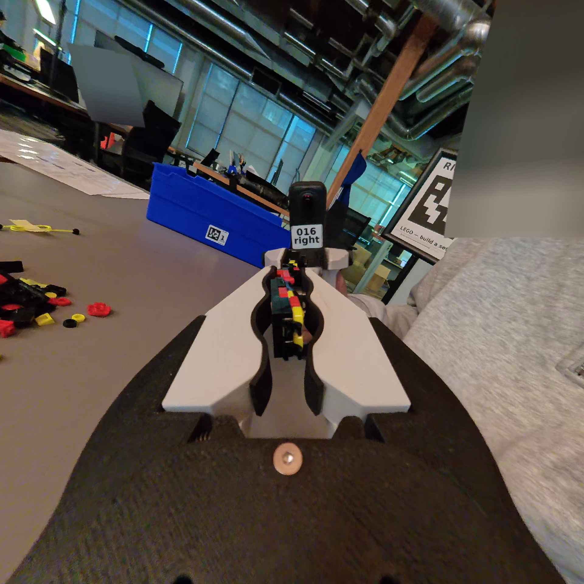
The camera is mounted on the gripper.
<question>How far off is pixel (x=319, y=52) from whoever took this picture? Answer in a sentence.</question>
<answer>In this image, the depth of pixel (x=319, y=52) is roughly 369.4 cm.</answer>
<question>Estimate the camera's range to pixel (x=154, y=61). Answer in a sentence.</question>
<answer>The distance between the lens and pixel (x=154, y=61) is 470.3 cm.</answer>
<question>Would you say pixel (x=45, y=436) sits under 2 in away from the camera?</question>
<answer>No.</answer>
